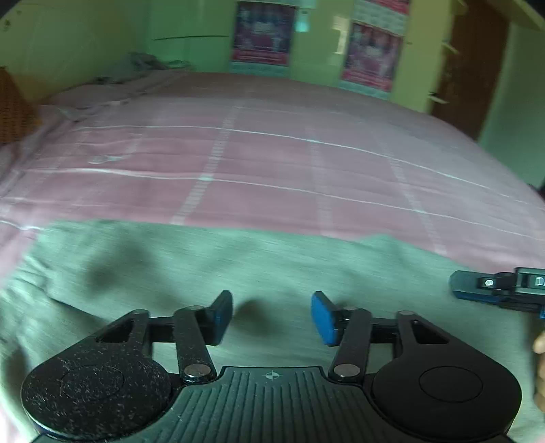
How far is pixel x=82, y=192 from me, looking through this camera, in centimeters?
26.9
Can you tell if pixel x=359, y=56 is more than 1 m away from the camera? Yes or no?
yes
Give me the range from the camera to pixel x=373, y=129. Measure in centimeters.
52.2
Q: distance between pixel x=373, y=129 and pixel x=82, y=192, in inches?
23.0
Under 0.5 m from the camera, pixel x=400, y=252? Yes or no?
yes
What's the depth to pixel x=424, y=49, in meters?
1.226
